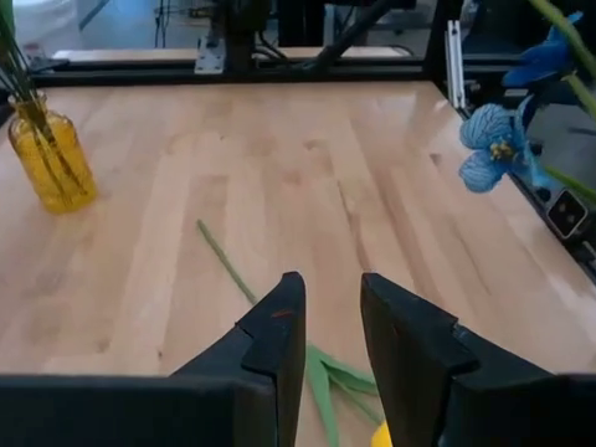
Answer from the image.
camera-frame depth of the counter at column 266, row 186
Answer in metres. Its depth is about 0.510 m.
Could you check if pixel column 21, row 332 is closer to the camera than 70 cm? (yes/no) Yes
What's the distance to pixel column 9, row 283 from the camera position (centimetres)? Around 38.6 cm.
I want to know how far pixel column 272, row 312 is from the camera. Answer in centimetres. 7.9 cm.
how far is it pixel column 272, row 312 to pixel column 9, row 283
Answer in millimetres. 415 mm or so.
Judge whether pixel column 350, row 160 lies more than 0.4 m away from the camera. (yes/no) Yes
